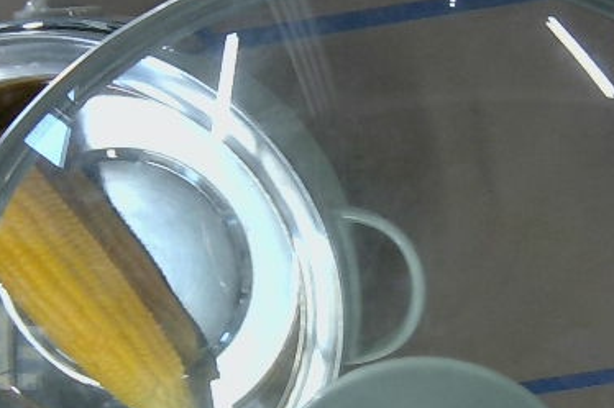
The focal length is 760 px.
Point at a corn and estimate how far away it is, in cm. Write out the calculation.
Location: (63, 277)
Edges: (62, 352), (151, 263)
Apparent size = √((151 − 62)² + (352 − 263)²) = 126 px
Actual size ≈ 5.3 cm
Depth = focal length × actual size / apparent size = 760 × 5.3 / 126 = 32.0 cm
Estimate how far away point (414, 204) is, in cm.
48.5
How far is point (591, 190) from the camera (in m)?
0.451
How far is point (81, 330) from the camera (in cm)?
32.9
